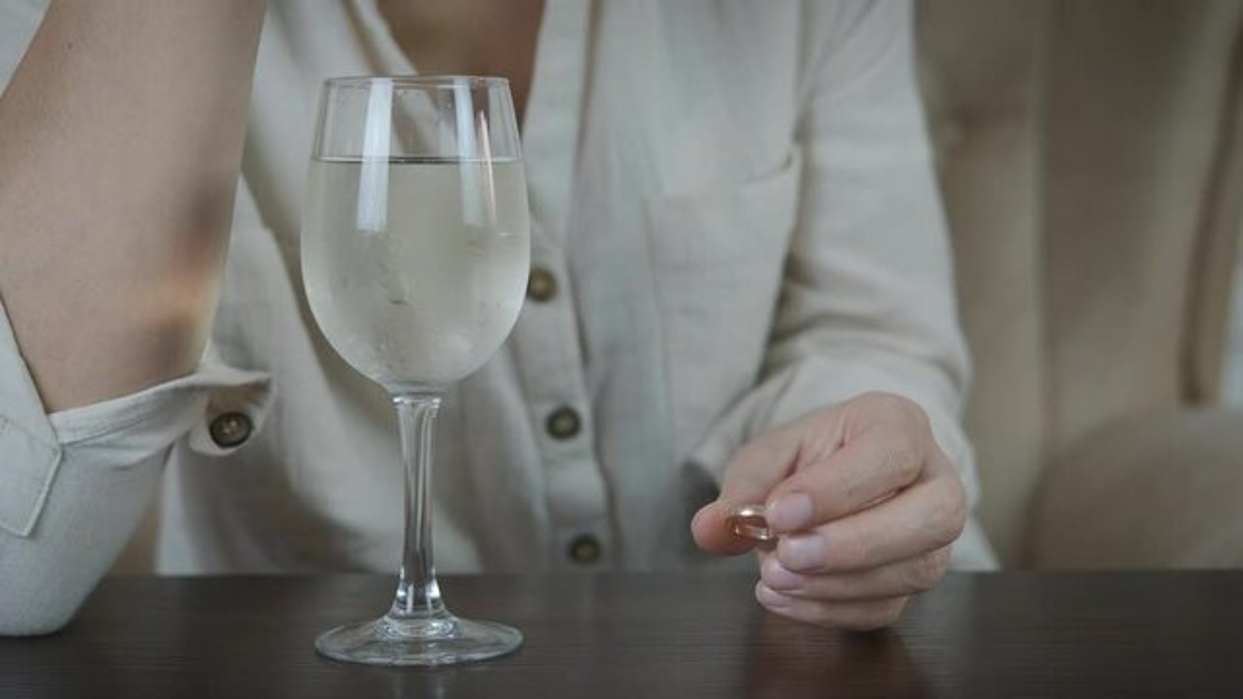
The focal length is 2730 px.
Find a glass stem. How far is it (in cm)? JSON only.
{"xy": [418, 509], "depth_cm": 88.5}
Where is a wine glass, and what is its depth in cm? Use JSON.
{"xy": [418, 298], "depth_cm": 85.0}
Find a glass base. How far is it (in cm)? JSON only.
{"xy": [418, 641], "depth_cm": 88.1}
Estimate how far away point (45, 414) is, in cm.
98.2
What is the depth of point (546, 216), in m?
1.310
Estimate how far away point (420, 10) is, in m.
1.324
